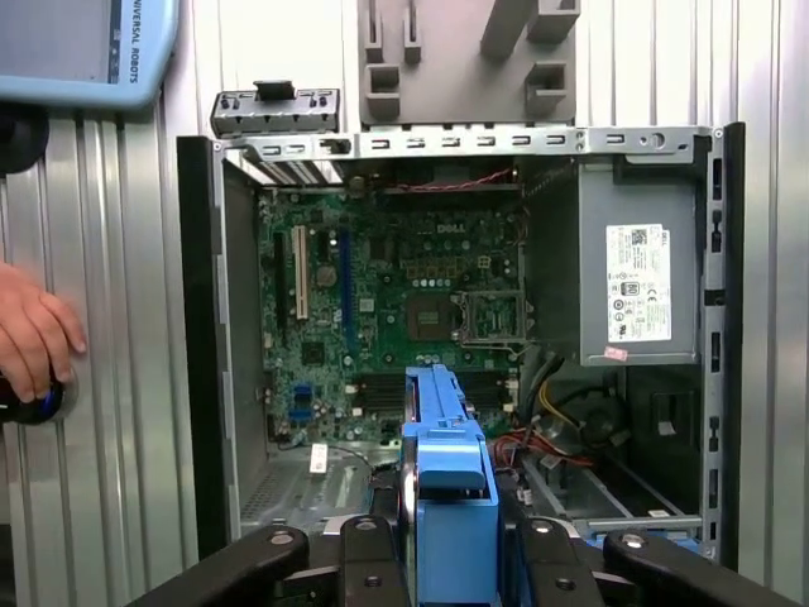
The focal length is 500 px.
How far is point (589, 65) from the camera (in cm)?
47.6
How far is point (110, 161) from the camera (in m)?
0.479
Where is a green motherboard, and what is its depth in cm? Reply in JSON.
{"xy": [383, 283], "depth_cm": 46.8}
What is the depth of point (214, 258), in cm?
31.7
